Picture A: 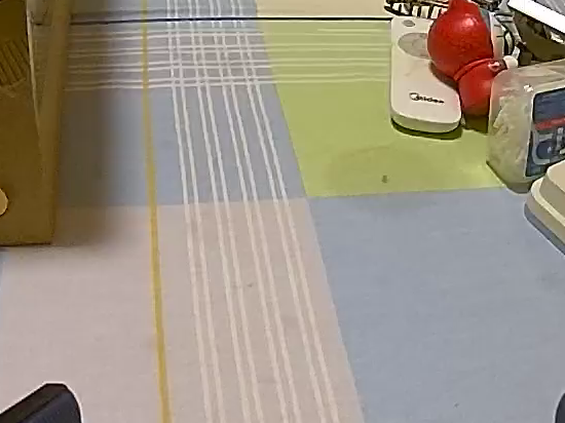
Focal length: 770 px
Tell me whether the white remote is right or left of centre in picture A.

Right

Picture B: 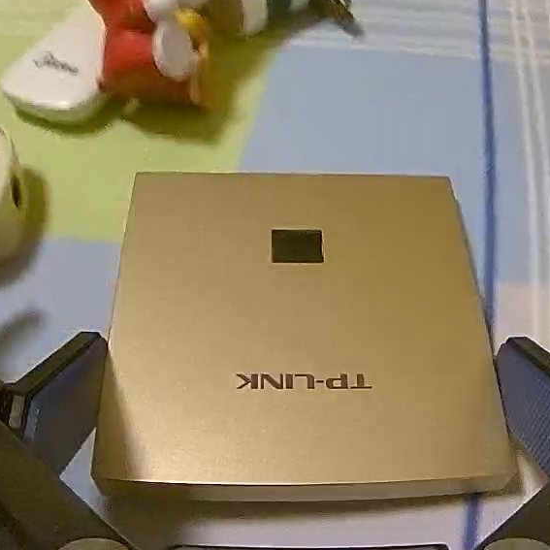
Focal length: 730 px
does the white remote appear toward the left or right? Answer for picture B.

Left

